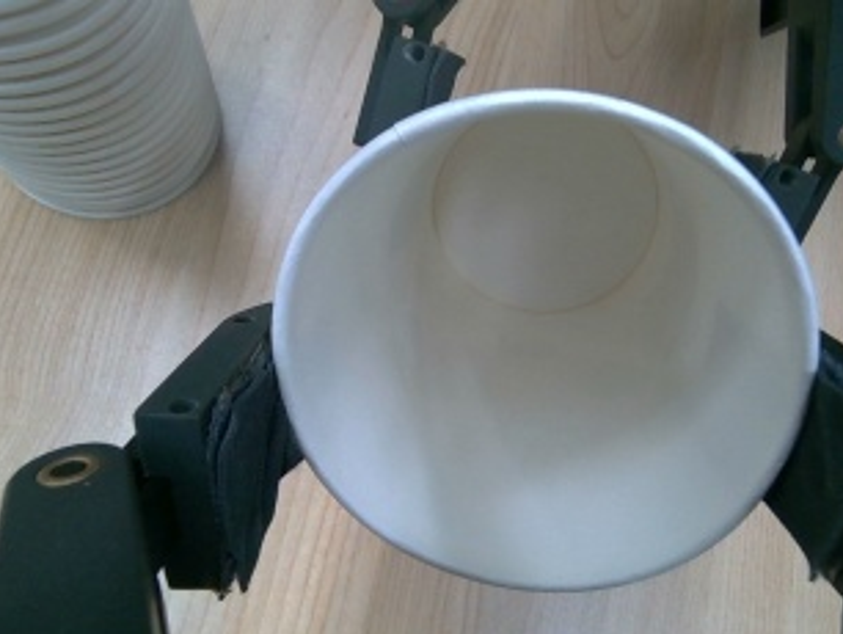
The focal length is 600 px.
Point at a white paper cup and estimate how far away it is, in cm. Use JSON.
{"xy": [546, 332], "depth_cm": 14.4}
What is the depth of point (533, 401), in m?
0.119
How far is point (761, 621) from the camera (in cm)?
20.8
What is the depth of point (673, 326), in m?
0.111
